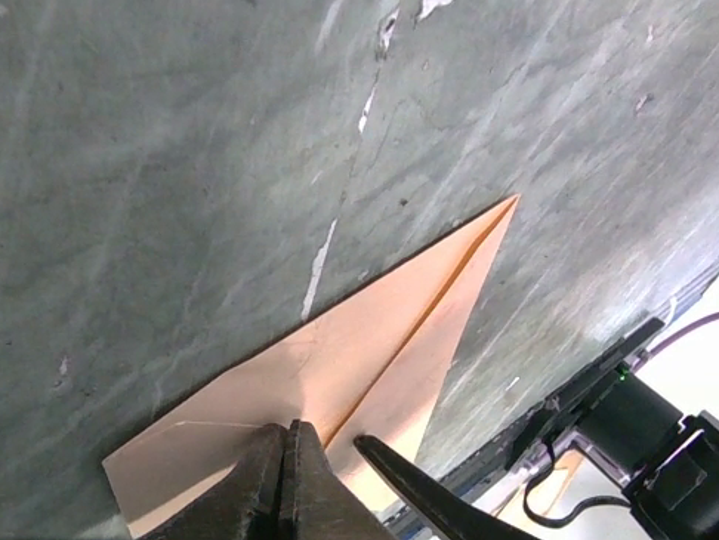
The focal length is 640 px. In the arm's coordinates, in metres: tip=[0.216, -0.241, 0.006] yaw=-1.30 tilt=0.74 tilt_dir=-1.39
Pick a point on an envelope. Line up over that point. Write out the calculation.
Envelope: pixel (339, 354)
Going straight down, the gripper lands at: (278, 423)
Error right in the picture ≈ 0.017 m
Error up in the picture ≈ 0.014 m
Picture right, in the arm's axes = (cos(yaw), sin(yaw)) = (cos(-1.30), sin(-1.30)) = (0.267, -0.964)
Picture up, in the arm's axes = (-sin(yaw), cos(yaw)) = (0.964, 0.267)
Move = error right × picture right + error up × picture up = 0.017 × (0.267, -0.964) + 0.014 × (0.964, 0.267) = (0.018, -0.013) m
Goal = tip + move = (0.216, -0.241) + (0.018, -0.013) = (0.234, -0.254) m
Distance to move = √(0.018² + (-0.013)²) = 0.022 m
Lined up before moving (within 0.02 m)? 0.022 ≥ 0.02, so no
